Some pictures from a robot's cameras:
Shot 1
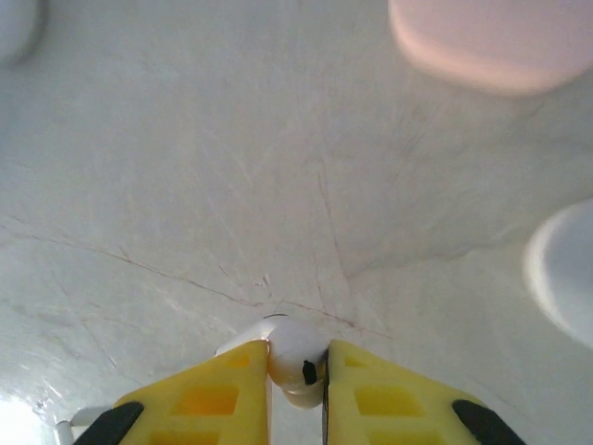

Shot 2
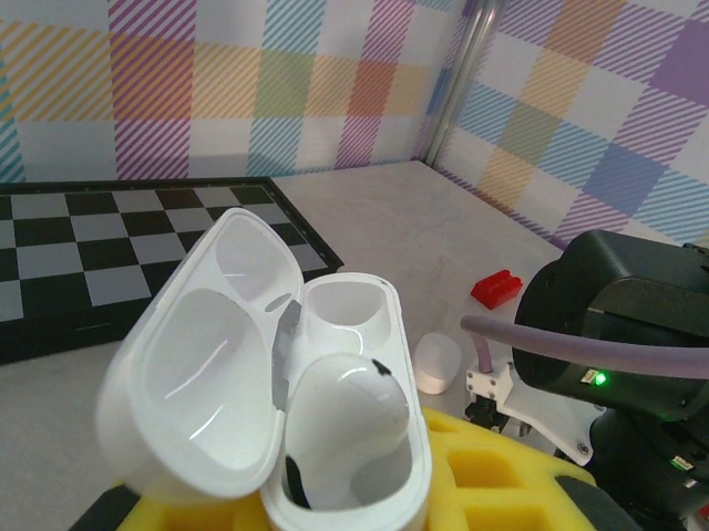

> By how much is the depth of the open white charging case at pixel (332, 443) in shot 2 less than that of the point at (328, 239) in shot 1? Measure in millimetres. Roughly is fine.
66 millimetres.
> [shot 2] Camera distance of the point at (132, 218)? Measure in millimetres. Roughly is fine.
398 millimetres.
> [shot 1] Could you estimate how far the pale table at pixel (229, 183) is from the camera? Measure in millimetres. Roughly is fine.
143 millimetres.
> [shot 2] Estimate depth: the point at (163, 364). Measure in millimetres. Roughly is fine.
62 millimetres.
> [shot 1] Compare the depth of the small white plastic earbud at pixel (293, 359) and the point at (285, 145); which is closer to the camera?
The small white plastic earbud at pixel (293, 359).
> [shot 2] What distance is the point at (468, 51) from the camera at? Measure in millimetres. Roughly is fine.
785 millimetres.
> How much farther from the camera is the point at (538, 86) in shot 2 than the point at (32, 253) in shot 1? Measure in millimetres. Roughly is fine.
564 millimetres.
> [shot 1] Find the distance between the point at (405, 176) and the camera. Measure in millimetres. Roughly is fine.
124 millimetres.
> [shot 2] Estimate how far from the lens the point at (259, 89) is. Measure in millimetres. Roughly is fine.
567 millimetres.
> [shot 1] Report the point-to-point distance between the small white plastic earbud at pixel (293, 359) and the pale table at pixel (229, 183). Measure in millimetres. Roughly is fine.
79 millimetres.
